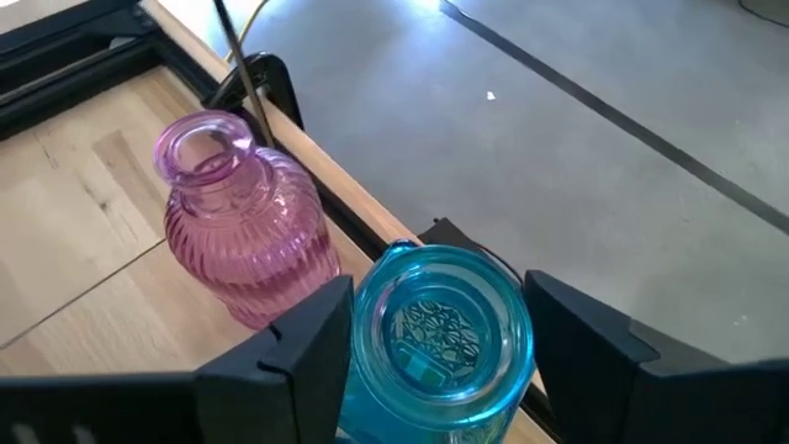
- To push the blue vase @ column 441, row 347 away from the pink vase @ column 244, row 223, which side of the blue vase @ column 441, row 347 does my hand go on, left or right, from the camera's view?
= left
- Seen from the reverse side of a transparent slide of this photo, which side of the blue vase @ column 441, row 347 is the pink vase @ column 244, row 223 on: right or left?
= right
